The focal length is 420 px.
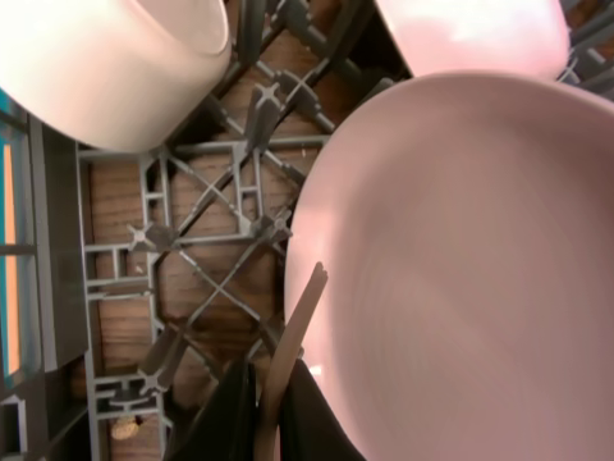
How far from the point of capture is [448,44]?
0.15 metres

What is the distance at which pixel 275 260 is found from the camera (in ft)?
0.79

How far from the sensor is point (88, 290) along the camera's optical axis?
0.691 ft

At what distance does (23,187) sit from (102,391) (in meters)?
0.12

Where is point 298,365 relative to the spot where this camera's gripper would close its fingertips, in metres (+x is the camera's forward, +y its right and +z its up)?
(-0.008, 0.008, 0.006)

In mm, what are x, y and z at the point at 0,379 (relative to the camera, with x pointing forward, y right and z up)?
(134, -106, -52)

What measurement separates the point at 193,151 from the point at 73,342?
11.5 centimetres

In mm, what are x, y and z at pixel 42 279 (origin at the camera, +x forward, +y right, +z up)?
(168, -114, -21)

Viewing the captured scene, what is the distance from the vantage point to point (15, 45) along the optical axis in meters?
0.11

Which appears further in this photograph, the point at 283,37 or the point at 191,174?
the point at 283,37

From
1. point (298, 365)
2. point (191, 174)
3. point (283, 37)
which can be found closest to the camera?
point (298, 365)

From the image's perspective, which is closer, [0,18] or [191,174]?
[0,18]

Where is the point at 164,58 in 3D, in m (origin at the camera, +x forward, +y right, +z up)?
(0.133, -0.047, 0.057)

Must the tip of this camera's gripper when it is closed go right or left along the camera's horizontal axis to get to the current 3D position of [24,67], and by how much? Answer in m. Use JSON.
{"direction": "left", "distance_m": 0.076}

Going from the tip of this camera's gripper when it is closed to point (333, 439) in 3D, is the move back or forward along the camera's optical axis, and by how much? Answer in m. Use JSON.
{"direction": "back", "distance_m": 0.035}

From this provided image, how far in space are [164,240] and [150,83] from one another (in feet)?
0.32

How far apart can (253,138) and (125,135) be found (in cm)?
7.2

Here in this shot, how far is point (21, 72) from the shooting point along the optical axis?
117 millimetres

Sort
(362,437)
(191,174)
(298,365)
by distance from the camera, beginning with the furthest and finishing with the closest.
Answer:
(191,174)
(362,437)
(298,365)

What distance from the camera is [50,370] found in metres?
0.17

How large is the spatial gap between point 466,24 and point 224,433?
5.95 inches

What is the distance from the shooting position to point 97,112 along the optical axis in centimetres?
13.5

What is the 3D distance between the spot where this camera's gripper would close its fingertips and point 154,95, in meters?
0.10

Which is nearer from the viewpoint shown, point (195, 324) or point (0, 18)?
point (0, 18)

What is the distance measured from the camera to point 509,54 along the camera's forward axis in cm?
15.5

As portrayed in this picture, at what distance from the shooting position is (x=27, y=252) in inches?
6.26

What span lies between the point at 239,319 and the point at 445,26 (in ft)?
0.57
